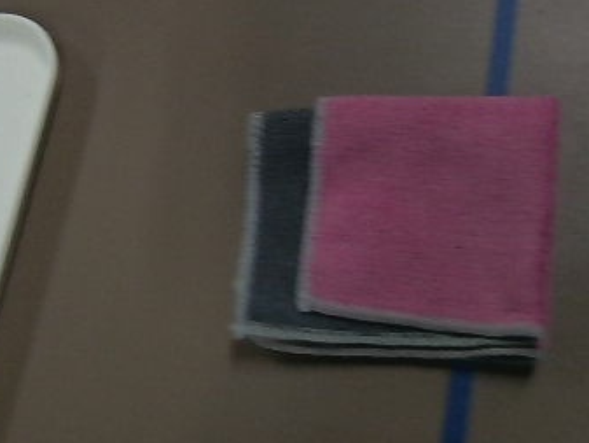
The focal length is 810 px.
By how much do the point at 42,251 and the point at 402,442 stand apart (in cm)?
19.3

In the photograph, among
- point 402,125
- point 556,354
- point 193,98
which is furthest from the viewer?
point 193,98

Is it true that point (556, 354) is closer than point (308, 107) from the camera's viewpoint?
Yes

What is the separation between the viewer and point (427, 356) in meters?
0.339

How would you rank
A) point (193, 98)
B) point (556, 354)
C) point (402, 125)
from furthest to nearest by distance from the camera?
point (193, 98), point (402, 125), point (556, 354)

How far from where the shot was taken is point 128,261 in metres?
0.382

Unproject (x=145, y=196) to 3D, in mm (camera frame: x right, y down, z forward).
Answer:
(-71, -12, 390)

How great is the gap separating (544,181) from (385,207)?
0.226ft

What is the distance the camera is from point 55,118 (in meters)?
0.413

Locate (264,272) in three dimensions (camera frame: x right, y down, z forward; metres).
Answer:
(-0.013, 0.023, 0.363)

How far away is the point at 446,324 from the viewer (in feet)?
1.108

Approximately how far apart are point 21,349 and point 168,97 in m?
0.140

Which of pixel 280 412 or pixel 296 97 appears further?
pixel 296 97

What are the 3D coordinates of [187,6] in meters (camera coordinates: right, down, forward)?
(-0.054, -0.110, 0.415)

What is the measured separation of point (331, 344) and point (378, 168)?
80 mm

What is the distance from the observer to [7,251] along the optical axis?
0.394m

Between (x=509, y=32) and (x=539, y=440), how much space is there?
185mm

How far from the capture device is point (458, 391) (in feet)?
1.108

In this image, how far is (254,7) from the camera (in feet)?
1.337

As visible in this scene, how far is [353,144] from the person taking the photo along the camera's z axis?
0.364m

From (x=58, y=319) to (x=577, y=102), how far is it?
10.20 inches

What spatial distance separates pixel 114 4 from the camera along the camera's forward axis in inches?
16.73

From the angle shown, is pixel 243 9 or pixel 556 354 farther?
pixel 243 9
